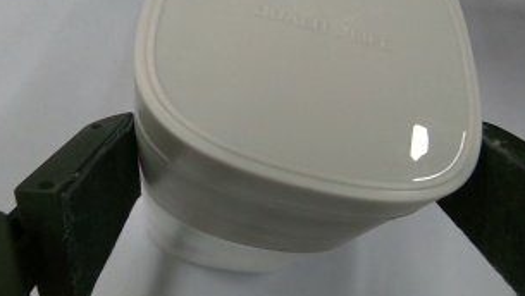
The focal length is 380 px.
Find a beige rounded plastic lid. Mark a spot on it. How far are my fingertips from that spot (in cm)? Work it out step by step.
Where the fingertips would meet: at (281, 135), depth ~ 11.2 cm
Beige rounded plastic lid: at (307, 92), depth ~ 7.3 cm
Ahead = object depth - fingertip depth = 7.3 - 11.2 = -3.9 cm
Right of the fingertips ~ 0.2 cm
Down from the fingertips ~ -0.9 cm
Total distance = sqrt(ahead**2 + right**2 + down**2) = sqrt((-3.9)**2 + 0.2**2 + (-0.9)**2) = 4.0 cm
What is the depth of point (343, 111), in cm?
7.2
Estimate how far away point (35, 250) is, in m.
0.065
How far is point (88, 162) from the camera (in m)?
0.075
